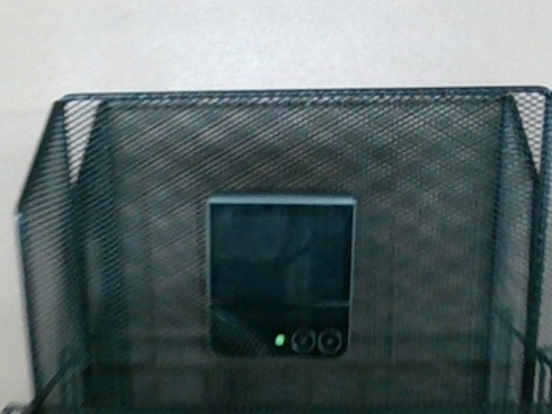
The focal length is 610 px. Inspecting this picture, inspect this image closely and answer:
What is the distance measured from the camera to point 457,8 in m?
0.36

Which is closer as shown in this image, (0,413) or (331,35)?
(331,35)

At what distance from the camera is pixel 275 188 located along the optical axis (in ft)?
1.22

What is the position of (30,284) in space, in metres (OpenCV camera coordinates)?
(-0.106, 0.033, 0.254)

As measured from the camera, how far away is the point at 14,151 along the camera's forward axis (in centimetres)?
36.9

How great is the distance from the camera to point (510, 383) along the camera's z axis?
36.7cm

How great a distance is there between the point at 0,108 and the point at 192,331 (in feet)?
0.60

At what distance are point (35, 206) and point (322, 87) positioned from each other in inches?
7.27

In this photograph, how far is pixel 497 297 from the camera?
0.38 meters

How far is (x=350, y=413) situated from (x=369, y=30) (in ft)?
0.72

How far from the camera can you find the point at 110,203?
1.213 feet

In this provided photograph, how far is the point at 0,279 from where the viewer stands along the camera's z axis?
38.1cm

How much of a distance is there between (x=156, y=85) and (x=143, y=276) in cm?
11.9

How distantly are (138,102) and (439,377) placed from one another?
25.6 centimetres

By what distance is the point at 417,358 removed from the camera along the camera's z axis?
0.39m

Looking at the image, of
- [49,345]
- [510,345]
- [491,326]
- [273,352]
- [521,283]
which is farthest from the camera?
[491,326]

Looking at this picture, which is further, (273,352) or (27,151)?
(27,151)

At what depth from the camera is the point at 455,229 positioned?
378mm

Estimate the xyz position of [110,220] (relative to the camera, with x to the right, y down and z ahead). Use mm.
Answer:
(-103, 8, 371)

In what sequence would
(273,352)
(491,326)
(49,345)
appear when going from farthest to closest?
1. (491,326)
2. (273,352)
3. (49,345)

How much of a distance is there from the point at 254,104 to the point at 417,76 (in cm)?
9.8

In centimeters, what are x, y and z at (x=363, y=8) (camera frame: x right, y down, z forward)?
(5.0, -11.6, 36.1)

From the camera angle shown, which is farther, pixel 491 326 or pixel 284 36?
pixel 491 326
